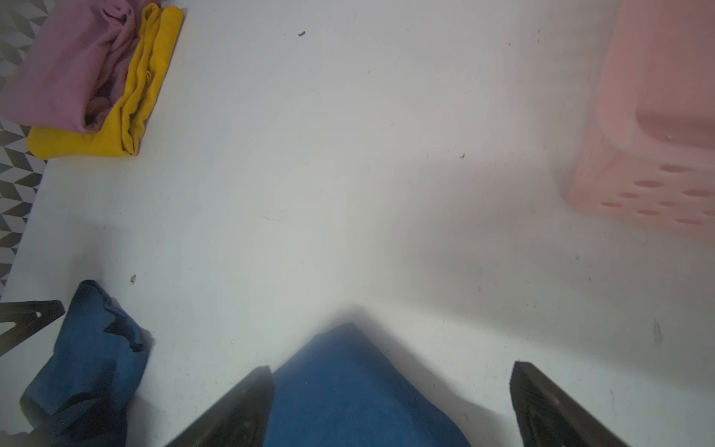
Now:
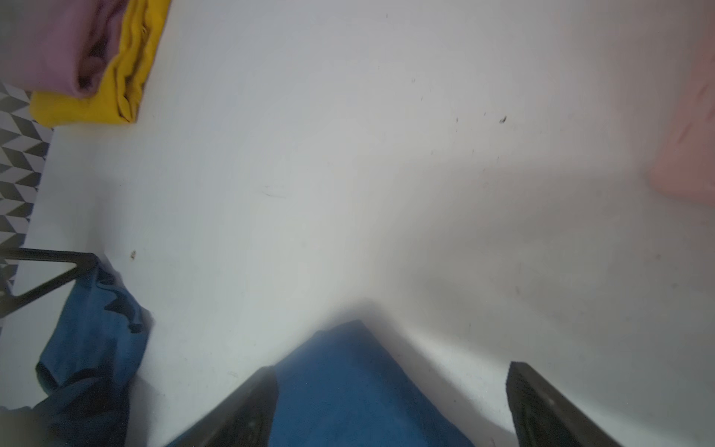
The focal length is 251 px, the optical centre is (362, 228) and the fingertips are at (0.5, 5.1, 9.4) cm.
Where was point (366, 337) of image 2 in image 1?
[359, 336]
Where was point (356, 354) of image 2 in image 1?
[351, 352]
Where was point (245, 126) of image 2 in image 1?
[244, 158]
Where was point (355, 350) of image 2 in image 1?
[350, 349]
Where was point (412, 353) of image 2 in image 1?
[397, 348]
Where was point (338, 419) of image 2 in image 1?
[335, 410]
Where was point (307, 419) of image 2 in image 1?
[307, 414]
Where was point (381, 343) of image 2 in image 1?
[372, 341]
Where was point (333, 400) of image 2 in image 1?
[330, 394]
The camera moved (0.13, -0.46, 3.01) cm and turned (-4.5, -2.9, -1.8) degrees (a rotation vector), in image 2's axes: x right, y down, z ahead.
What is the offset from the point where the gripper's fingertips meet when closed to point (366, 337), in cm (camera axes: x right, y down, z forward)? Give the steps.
Match in image 1: (359, 336)
Lens distortion: small
Without the rotation = (359, 336) rotated by (4.5, 2.9, 1.8) degrees = (369, 313)
Disparity in y = 313 - 337 = -24 px
Pixels from centre = 313 - 228 = 85 px
Depth = (focal length * move down - pixels from centre * move ahead) / disparity = (251 * (-0.46) - 85 * 3.01) / (-24) = (-115.46 - 255.85) / (-24) = -371.31 / (-24) = 15.5 cm
Right of the camera: about 0.2 cm
Down from the camera: about 6.3 cm
From the fingertips = (right, down, depth) - fingertips = (0.2, 6.3, 15.5) - (0.5, 5.1, 9.4) = (-0.3, 1.2, 6.1) cm
If I closed now, would that point be between the fingertips? no
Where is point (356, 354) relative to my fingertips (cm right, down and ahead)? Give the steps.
Match in image 1: (351, 352)
Lens distortion: small
Without the rotation = (351, 352) rotated by (4.5, 2.9, 1.8) degrees = (360, 328)
Disparity in y = 328 - 354 = -26 px
Pixels from centre = 328 - 228 = 100 px
Depth = (focal length * move down - pixels from centre * move ahead) / disparity = (251 * (-0.46) - 100 * 3.01) / (-26) = (-115.46 - 301) / (-26) = -416.46 / (-26) = 16.0 cm
Right of the camera: about -0.4 cm
Down from the camera: about 7.5 cm
From the fingertips = (right, down, depth) - fingertips = (-0.4, 7.5, 16.0) - (0.5, 5.1, 9.4) = (-0.9, 2.4, 6.6) cm
If I closed now, would that point be between the fingertips? no
